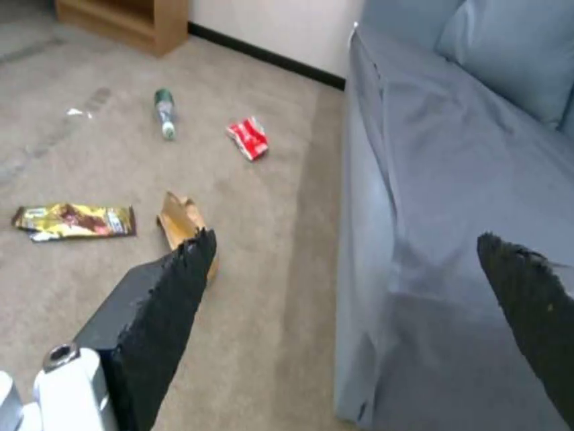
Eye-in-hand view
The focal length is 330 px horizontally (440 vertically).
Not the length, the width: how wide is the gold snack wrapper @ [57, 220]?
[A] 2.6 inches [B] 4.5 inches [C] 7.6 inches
[A] 2.6 inches
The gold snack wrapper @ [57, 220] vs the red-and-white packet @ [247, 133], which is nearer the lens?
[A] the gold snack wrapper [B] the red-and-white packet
[A] the gold snack wrapper
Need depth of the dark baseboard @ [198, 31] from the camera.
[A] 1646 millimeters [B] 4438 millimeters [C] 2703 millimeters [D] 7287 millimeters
[A] 1646 millimeters
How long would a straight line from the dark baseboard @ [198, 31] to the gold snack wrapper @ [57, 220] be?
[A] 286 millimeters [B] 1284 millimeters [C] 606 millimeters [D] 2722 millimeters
[B] 1284 millimeters
